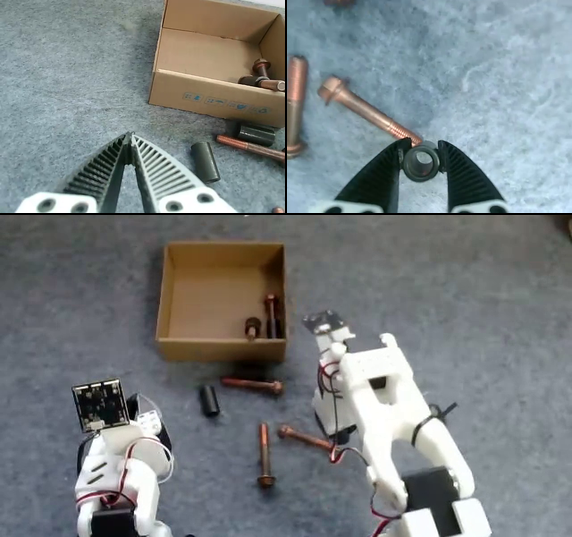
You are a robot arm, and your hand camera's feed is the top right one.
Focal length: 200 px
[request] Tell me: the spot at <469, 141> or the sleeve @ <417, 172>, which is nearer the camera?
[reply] the sleeve @ <417, 172>
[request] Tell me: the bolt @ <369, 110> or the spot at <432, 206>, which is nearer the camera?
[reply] the bolt @ <369, 110>
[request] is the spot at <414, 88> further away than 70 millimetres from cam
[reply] yes
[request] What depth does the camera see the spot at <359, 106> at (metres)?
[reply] 0.123 metres
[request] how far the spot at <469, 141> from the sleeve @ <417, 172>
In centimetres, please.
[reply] 4.8 centimetres
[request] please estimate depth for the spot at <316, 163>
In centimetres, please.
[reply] 15.9 centimetres
